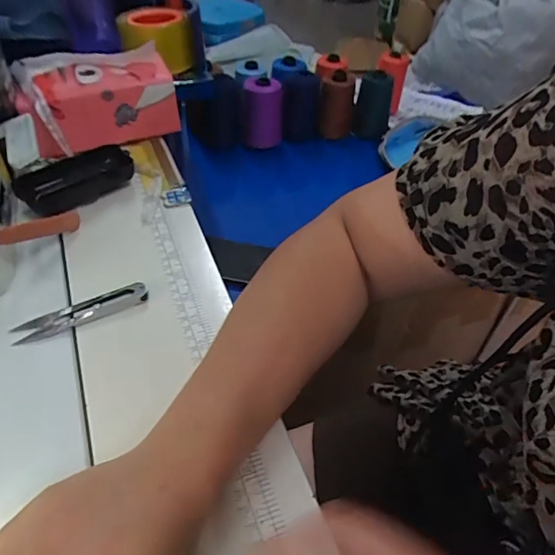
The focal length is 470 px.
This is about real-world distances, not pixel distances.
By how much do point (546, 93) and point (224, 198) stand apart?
73.7 centimetres

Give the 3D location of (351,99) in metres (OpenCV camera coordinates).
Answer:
(0.147, -0.352, 0.924)

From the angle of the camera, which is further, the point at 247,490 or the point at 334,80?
the point at 334,80

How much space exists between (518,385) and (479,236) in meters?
0.15

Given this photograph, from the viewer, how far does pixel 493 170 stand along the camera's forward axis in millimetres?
263

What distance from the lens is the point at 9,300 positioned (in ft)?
1.22

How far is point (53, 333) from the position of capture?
356 millimetres

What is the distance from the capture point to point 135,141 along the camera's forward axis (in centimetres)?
54.9

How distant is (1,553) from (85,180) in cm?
36.5

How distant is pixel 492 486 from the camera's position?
31.7 cm

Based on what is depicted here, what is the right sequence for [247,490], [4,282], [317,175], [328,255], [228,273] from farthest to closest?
[317,175] > [228,273] > [4,282] > [328,255] > [247,490]

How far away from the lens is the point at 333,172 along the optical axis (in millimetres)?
1057

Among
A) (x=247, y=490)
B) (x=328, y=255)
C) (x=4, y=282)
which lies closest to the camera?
(x=247, y=490)

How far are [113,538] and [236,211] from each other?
81.9cm

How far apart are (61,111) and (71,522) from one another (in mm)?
412

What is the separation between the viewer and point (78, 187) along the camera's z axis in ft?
1.58

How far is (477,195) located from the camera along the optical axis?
27.1 cm

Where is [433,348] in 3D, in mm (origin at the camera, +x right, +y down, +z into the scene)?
(256, 117, 764)

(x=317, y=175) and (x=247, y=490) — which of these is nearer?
(x=247, y=490)

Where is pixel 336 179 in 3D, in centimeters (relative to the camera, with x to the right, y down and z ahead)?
(13.8, -23.1, 109.4)

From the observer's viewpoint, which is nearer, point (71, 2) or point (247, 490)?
point (247, 490)

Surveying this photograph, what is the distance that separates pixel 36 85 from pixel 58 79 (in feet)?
0.07

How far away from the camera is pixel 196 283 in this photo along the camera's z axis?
1.301 ft
